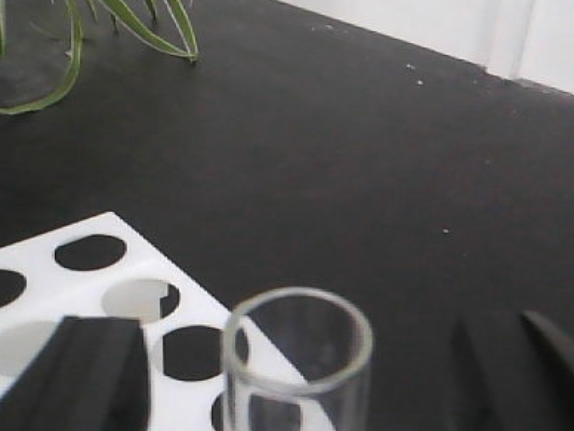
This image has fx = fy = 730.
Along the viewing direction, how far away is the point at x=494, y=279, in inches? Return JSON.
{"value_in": 16}
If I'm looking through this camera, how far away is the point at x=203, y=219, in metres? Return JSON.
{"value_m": 0.44}
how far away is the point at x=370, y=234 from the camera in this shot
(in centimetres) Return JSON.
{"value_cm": 44}
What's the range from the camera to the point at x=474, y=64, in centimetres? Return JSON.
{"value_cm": 70}
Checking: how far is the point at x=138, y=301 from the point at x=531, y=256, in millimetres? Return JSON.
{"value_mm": 274}
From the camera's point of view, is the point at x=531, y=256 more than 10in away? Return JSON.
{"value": true}
